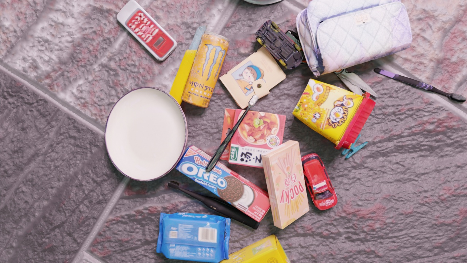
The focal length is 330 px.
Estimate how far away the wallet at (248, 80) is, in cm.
69.2
